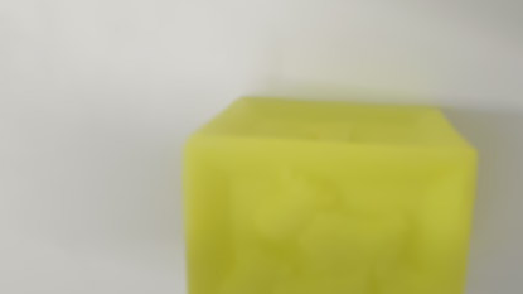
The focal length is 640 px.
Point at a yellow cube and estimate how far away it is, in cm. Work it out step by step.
Position in the image: (329, 208)
Endpoints: (187, 247), (465, 253)
Span in the image = sqrt((465 - 187)^2 + (253 - 247)^2) = 278 px
Physical span: about 5.4 cm
Distance from the camera = focal length * physical span / span in the image = 640 * 5.4 / 278 = 12.4 cm
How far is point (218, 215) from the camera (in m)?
0.12
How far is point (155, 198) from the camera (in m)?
0.17
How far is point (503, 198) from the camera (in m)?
0.17
